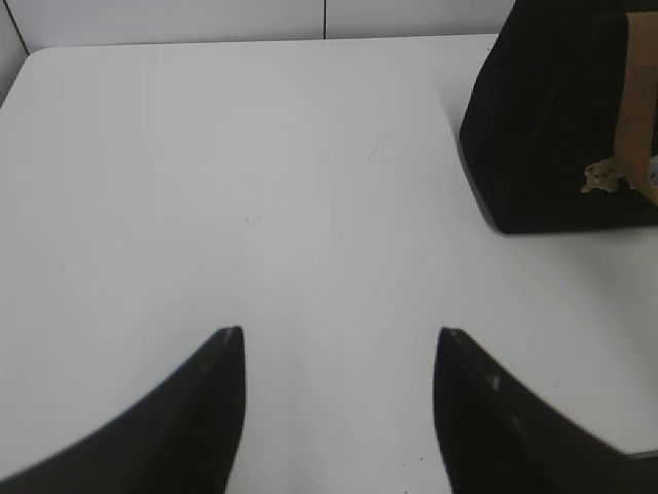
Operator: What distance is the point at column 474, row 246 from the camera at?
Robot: The camera is 426 mm from the point at column 474, row 246.
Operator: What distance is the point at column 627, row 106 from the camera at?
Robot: The camera is 332 mm from the point at column 627, row 106.
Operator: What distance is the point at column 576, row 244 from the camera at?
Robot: The camera is 433 mm from the point at column 576, row 244.
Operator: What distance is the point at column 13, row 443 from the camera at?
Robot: The camera is 300 mm from the point at column 13, row 443.
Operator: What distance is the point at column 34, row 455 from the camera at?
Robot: The camera is 297 mm from the point at column 34, row 455.
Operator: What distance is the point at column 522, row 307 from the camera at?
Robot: The camera is 385 mm from the point at column 522, row 307.
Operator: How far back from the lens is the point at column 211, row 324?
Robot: That's 362 mm.
